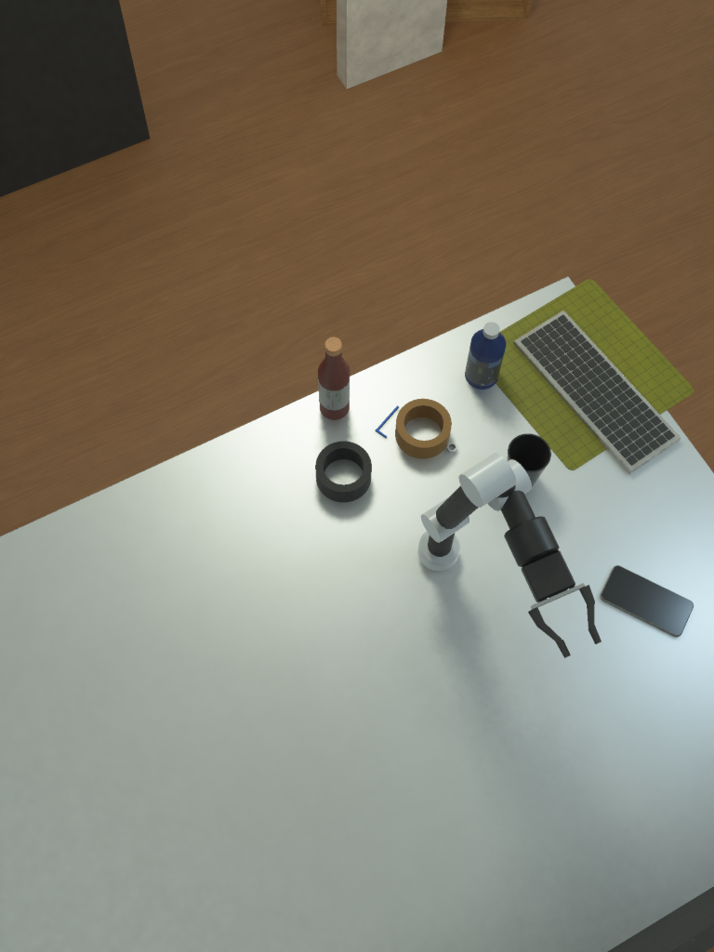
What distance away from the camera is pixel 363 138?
360.8 cm

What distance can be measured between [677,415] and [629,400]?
106.2 centimetres

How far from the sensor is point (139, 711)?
6.362 ft

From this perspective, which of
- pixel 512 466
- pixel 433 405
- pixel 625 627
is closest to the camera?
pixel 512 466

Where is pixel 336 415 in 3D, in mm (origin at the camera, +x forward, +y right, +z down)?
(2169, -41, -118)

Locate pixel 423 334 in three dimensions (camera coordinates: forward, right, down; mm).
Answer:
(3292, 196, -418)

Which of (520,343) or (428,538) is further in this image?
(520,343)

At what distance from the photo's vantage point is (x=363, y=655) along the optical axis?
1986mm

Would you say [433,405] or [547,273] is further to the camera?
[547,273]

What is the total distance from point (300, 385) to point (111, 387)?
0.545 meters

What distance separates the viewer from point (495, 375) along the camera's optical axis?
218.1 cm

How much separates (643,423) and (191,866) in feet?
3.824

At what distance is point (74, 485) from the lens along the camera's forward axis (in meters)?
3.071

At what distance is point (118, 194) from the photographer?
137.77 inches

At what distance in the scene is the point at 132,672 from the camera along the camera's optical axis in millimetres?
1968

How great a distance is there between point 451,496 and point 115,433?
1.591 metres

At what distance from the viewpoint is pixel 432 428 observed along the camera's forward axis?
2.182 metres

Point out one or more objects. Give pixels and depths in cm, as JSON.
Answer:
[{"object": "cup", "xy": [530, 454], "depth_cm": 210.9}]
